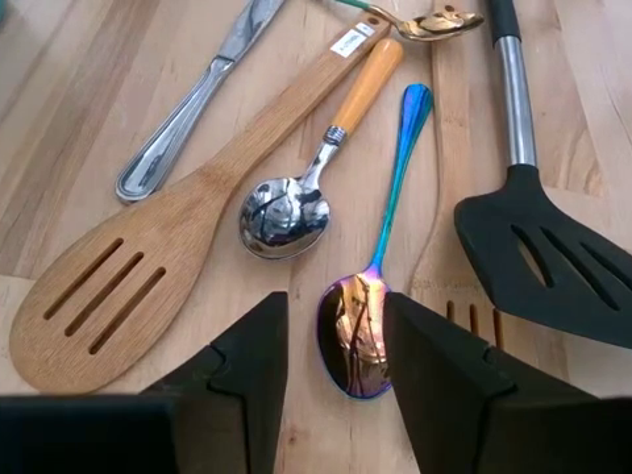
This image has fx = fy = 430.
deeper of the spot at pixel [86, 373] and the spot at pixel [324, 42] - The spot at pixel [324, 42].
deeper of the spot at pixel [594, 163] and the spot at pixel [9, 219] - The spot at pixel [594, 163].
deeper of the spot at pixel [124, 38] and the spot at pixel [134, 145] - The spot at pixel [124, 38].
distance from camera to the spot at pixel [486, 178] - 0.252 m.
